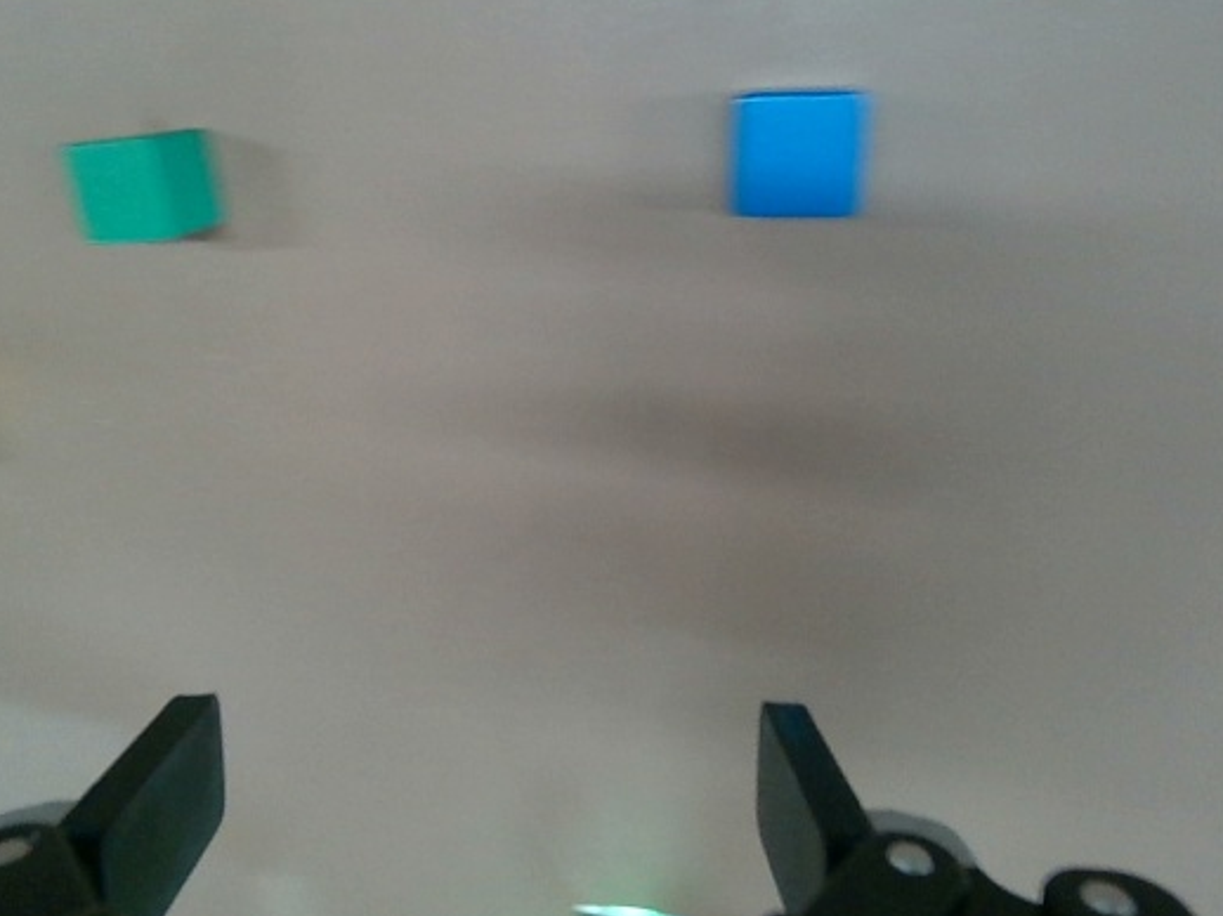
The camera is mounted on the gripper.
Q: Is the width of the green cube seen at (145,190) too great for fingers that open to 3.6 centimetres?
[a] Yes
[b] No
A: a
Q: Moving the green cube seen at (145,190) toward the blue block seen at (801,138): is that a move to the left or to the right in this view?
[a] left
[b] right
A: b
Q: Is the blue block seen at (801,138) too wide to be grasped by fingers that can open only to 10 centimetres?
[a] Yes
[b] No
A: b
